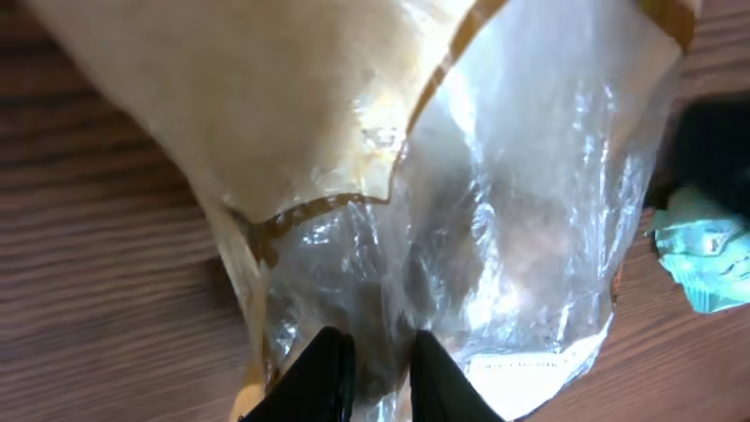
Give me the range from the camera to the white label at (533, 366). Tell me briefly.
Looks like 13.6 centimeters.
Give me the range from the camera to the bag at (469, 201). Tell me briefly.
Looks like 11.5 centimeters.
If the end effector should aim straight at the bag at (469, 201), what in-plane move is needed? Tell me briefly.
Roughly 2.9 centimeters to the right and 2.4 centimeters up.
Need the left-right offset of the white label at (533, 366) wrt the fingertips. Tell me briefly.
5.7 centimeters to the right.
Before grasping, in my camera's picture, do I need to go up or down to point straight at the white label at (533, 366)? Tell me briefly.
Down.
